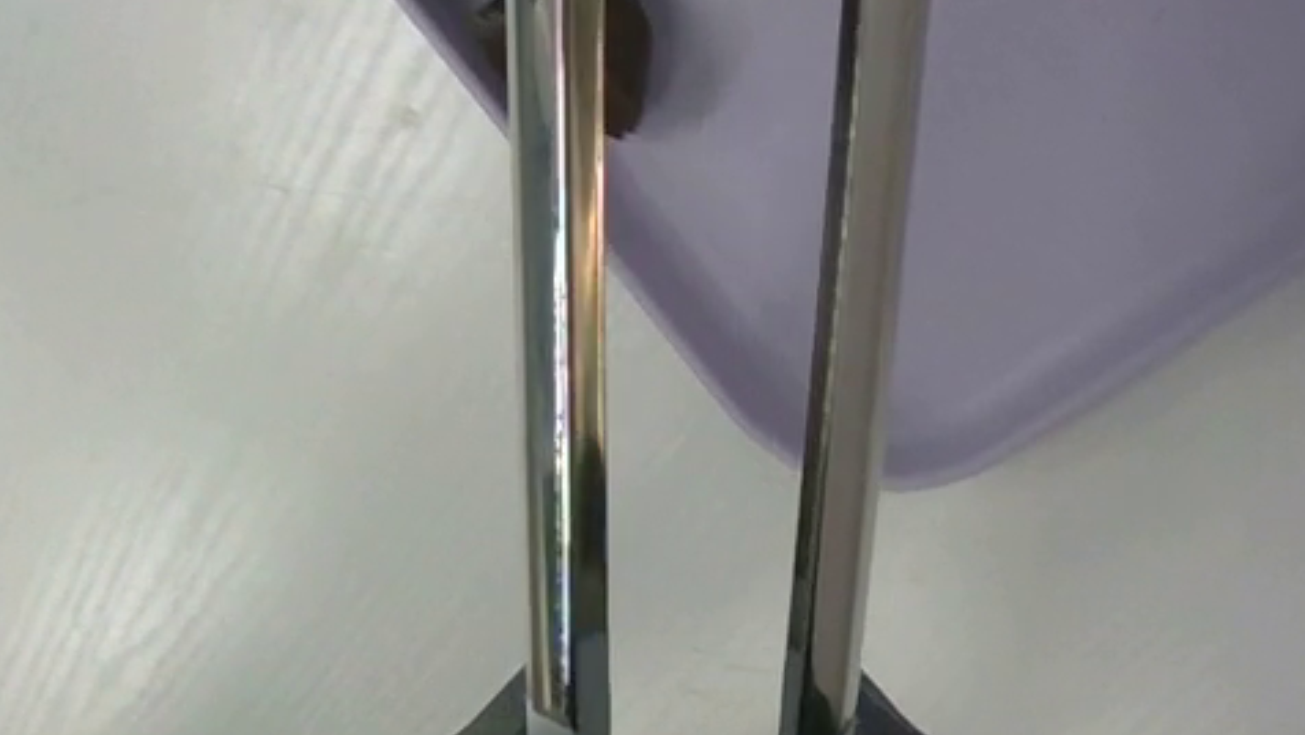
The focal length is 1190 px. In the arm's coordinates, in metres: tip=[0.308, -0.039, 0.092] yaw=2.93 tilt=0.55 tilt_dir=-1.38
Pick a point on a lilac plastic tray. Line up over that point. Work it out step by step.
Lilac plastic tray: at (1251, 37)
Spot straight below the gripper: (786, 466)
Offset right in the picture ≈ 0.068 m
Offset up in the picture ≈ 0.073 m
Picture right, in the arm's axes = (cos(yaw), sin(yaw)) = (cos(2.93), sin(2.93)) = (-0.978, 0.210)
Picture up, in the arm's axes = (-sin(yaw), cos(yaw)) = (-0.210, -0.978)
Move = offset right · picture right + offset up · picture up = 0.068 · (-0.978, 0.210) + 0.073 · (-0.210, -0.978) = (-0.082, -0.057) m
Target = tip + move = (0.308, -0.039) + (-0.082, -0.057) = (0.226, -0.096) m
Length of the move = √((-0.082)² + (-0.057)²) = 0.100 m
Lined up before moving (within 0.02 m)? 0.100 ≥ 0.02, so no
